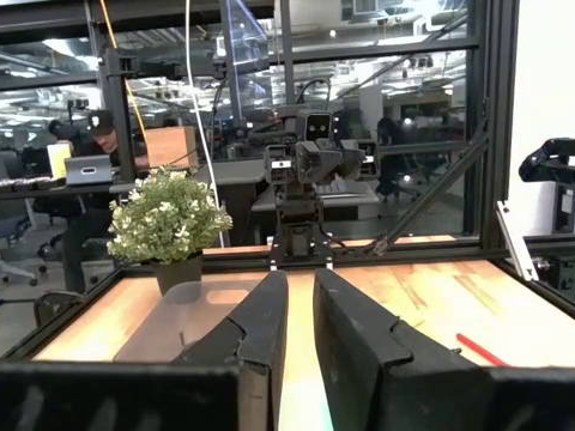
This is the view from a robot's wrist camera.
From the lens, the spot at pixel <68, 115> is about 3.0 m away.
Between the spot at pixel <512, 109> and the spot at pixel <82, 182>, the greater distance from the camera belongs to the spot at pixel <82, 182>.
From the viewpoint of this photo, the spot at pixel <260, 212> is 1.2 m away.
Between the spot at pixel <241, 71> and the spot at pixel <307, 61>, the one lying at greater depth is the spot at pixel <307, 61>.
